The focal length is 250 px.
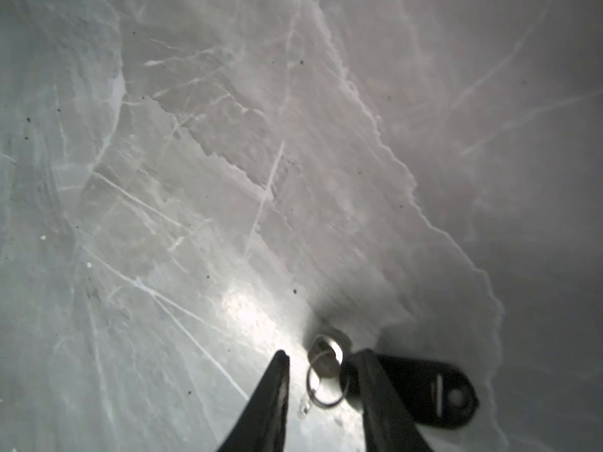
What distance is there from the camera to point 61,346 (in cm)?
16.0

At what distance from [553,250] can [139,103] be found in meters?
0.188

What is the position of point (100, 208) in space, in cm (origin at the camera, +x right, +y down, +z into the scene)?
(-10.8, -0.9, 14.7)

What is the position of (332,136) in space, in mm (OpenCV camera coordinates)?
(13, -34, 102)

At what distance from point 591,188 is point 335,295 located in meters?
0.092

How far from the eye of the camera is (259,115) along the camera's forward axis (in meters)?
0.113

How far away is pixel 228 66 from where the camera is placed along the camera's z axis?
0.117 metres

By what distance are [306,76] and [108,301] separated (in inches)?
5.84

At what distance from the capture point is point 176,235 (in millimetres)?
130

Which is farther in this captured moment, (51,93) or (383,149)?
(51,93)

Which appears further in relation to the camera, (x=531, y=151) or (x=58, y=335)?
(x=58, y=335)

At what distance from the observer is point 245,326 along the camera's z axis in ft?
0.388

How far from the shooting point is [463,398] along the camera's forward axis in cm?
8.8

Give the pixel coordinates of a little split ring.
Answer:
(325, 385)

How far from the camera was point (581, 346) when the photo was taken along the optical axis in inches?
3.00

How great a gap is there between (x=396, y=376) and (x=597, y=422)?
2.46 inches

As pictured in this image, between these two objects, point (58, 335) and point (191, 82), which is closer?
point (191, 82)

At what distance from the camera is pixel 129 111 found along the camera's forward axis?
138mm
